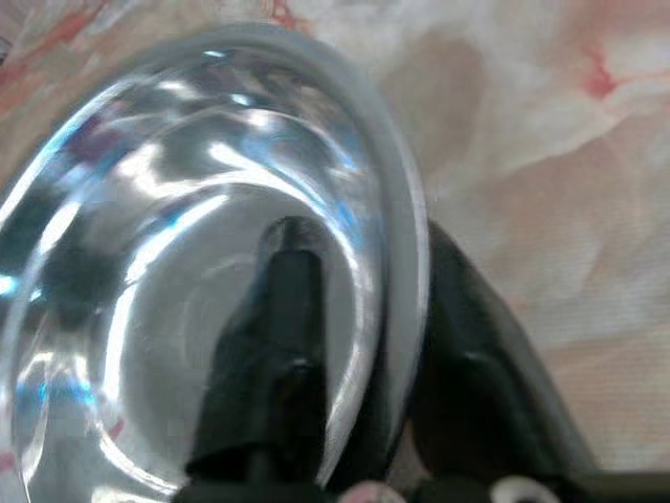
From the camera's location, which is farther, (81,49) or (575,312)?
(81,49)

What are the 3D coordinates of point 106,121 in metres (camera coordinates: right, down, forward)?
(-0.074, -0.040, 0.137)

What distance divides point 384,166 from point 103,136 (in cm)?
10.7

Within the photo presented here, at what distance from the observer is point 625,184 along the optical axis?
4.13 inches

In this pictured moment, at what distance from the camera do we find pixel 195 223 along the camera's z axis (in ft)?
0.501

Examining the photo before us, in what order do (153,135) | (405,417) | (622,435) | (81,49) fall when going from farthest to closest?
(81,49) > (153,135) > (622,435) > (405,417)

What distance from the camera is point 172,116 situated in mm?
138

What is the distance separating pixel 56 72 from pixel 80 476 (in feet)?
1.199

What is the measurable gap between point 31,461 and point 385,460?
0.389 feet

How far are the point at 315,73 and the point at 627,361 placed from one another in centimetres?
9.4

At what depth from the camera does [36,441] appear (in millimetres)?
127

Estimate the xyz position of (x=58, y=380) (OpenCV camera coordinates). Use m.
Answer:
(-0.091, 0.046, 0.139)

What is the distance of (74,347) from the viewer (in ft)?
0.475

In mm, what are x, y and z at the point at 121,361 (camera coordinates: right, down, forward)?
(-74, 41, 146)

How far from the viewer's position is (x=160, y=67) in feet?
0.403

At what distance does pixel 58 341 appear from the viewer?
143mm

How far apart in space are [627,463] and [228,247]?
12.1cm

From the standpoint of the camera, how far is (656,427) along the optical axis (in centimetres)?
8.2

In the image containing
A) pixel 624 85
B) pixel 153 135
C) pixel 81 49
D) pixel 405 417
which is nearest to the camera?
pixel 405 417

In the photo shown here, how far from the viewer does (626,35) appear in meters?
0.123

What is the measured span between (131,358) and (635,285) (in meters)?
0.151

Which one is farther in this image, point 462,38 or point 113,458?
point 462,38

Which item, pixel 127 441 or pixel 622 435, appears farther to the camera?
pixel 127 441
